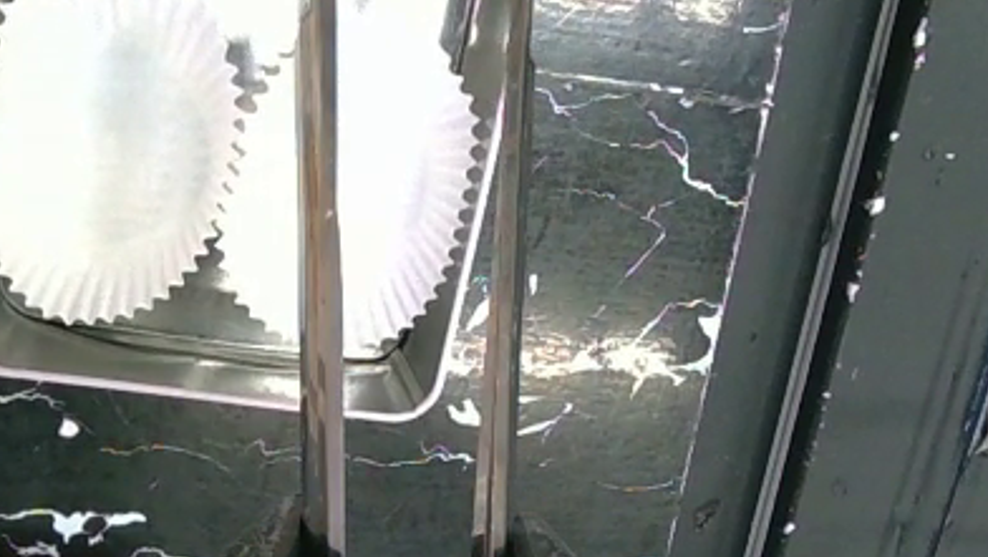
Which is it in the photo: is the paper cup at column 109, row 119 up or down from the steel tray at column 192, row 346?
[a] up [b] down
a
State which way the steel tray at column 192, row 346 must move sideways for it to be horizontally centred in the photo.
[a] right [b] left
a
To widen the gripper's gap from the paper cup at column 109, row 119, is a move to the left or to the right needed?
[a] right [b] left
a
Would a 0.05 metres forward shift leave the gripper's fingertips beyond the paper cup at column 109, row 119?
[a] No [b] Yes
a
Determine whether a 0.2 metres forward translation of the gripper moves the fingertips beyond the point level with the steel tray at column 192, row 346.
[a] No [b] Yes
b
